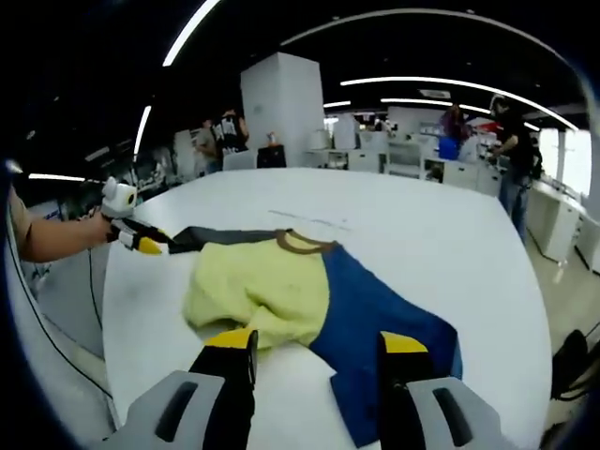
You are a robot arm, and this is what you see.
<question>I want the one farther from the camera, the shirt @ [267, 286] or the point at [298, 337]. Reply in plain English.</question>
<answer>The farther one is the shirt @ [267, 286].</answer>
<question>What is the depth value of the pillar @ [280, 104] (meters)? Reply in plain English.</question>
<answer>It's 2.40 meters away.</answer>
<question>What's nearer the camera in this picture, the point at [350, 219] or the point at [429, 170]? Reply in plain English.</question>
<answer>It's the point at [350, 219].</answer>
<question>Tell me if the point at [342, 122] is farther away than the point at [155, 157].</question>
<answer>no</answer>
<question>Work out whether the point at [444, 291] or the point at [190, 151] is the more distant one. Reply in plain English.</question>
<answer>I think the point at [190, 151].</answer>
